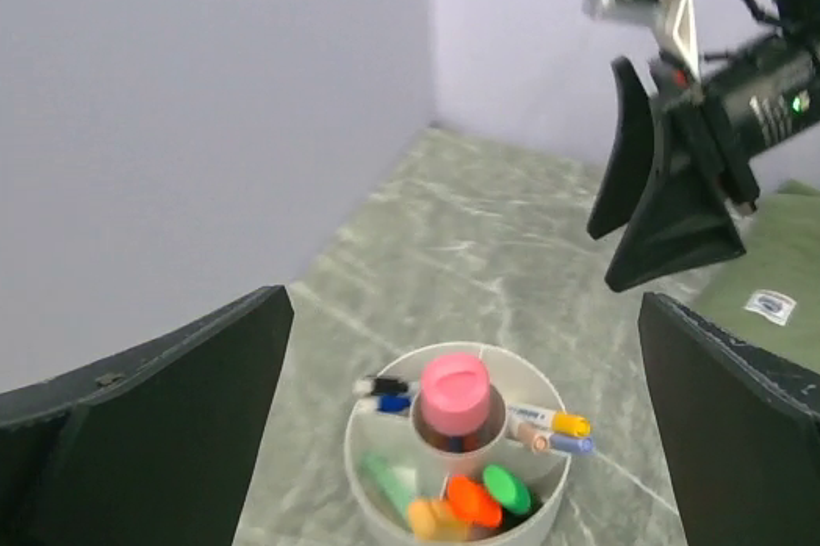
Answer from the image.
how much to nudge the hand left or right for the pen at [568, 423]
Tell me briefly.
57 millimeters right, approximately.
Would the gripper have to move left or right to meet the thick pink marker? Answer in a sentence.
That's left.
After going 100 millimeters forward, am I still short of the pen at [568, 423]? Answer yes or no.
no
Can you tell how far the thick pink marker is from the camera? Tell me briefly.
Roughly 361 millimeters.
